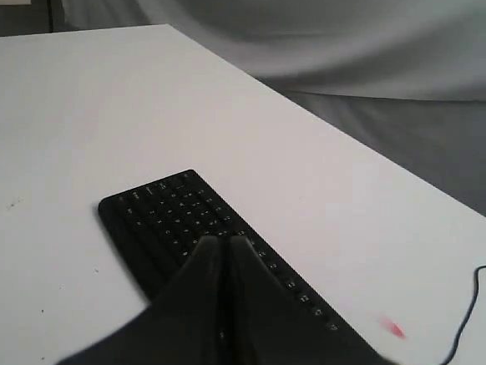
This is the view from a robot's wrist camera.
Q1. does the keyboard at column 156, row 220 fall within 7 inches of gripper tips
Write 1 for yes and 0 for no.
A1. 0

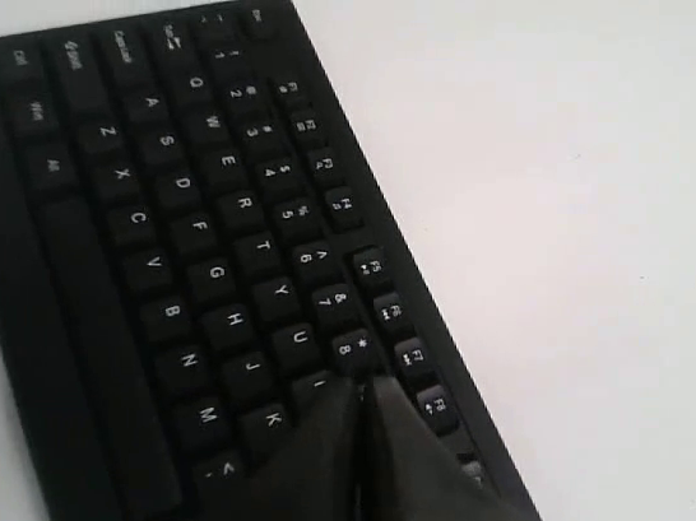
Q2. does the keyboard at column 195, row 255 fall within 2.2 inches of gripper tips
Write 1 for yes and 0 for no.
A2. 0

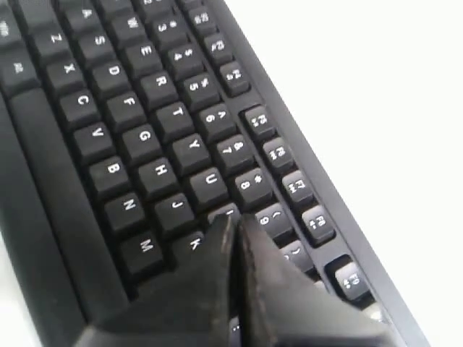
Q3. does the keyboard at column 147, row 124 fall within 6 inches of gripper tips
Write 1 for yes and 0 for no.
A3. 1

